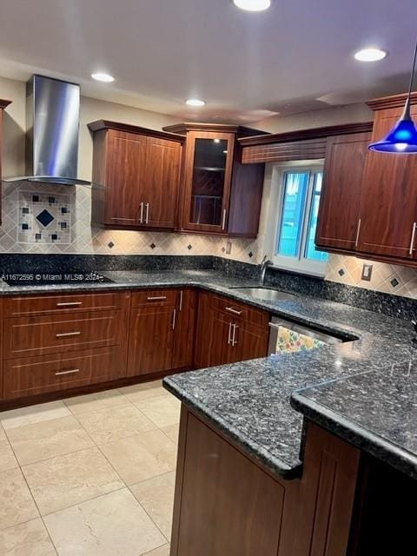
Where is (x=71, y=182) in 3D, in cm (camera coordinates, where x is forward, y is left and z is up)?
(317, 106, 73)

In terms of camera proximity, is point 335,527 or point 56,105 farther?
point 56,105

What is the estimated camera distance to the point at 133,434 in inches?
108

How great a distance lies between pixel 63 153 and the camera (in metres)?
3.19

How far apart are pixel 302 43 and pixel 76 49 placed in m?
1.30

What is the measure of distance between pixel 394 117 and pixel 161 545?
2558mm

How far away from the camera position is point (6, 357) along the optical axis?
2871 mm

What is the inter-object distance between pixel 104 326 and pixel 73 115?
1.67 m

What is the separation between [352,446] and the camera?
906 millimetres

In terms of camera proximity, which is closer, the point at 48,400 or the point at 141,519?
the point at 141,519

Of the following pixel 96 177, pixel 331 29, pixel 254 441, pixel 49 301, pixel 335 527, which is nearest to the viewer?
pixel 335 527

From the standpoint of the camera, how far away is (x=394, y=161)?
2369mm

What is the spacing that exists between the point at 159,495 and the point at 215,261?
8.50 ft

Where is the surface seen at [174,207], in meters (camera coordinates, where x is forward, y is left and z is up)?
(3.75, 0.31, 0.65)

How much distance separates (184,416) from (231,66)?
2.05 meters

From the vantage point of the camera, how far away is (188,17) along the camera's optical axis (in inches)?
74.5

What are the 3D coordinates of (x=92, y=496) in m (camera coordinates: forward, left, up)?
(2.13, 0.60, -1.14)

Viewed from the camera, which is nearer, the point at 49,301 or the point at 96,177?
the point at 49,301

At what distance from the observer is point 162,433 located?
9.18ft

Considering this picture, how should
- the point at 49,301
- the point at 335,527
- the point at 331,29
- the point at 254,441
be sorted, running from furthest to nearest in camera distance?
the point at 49,301
the point at 331,29
the point at 254,441
the point at 335,527

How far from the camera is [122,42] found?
2221mm

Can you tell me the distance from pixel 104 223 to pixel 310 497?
285cm

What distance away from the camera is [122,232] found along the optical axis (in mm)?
3820
